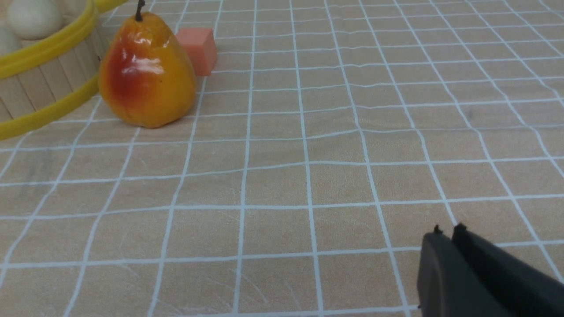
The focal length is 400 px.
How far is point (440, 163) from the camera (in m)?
0.314
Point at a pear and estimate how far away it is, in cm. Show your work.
Location: (147, 85)
Edge pixels: (110, 108), (178, 42)
Size in the image = √((178 - 110)² + (108 - 42)²) = 95 px
Physical size ≈ 7.9 cm
Distance = focal length · physical size / size in the image = 400 · 7.9 / 95 = 33.3 cm
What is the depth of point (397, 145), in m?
0.329
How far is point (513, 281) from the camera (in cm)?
8.5
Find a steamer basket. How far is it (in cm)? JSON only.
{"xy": [47, 71], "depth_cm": 35.1}
